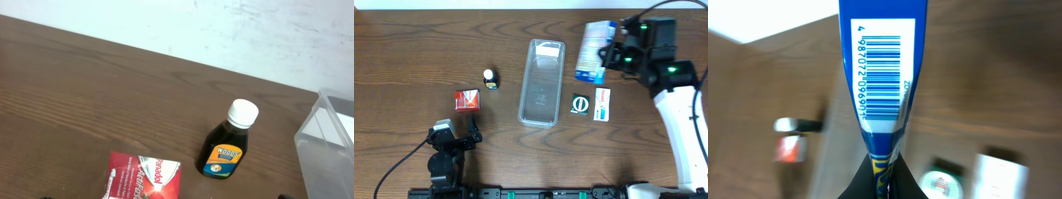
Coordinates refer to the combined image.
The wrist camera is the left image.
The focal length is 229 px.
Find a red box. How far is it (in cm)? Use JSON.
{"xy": [141, 190], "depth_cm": 23.8}
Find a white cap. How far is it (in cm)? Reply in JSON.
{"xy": [243, 112], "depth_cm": 24.9}
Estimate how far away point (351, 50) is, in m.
0.518
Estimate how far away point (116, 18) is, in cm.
56.3
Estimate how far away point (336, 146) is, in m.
0.290
